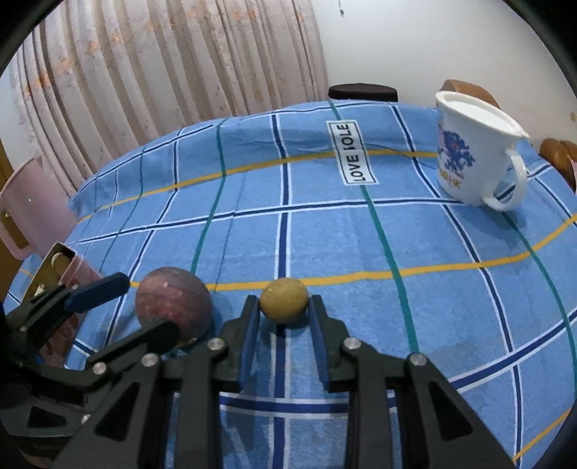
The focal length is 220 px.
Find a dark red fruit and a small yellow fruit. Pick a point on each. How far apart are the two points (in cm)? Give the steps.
Dark red fruit: pixel (173, 303), depth: about 10.4 cm
Small yellow fruit: pixel (284, 300), depth: about 11.0 cm
Gap across the image: about 5.9 cm
Depth gap = 11.0 - 10.4 = 0.6 cm
Total distance = sqrt(gap across the image^2 + depth gap^2) = sqrt(5.9^2 + 0.6^2) = 5.9 cm
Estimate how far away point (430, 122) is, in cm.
19.9
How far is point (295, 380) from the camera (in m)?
0.101
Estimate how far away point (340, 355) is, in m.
0.074
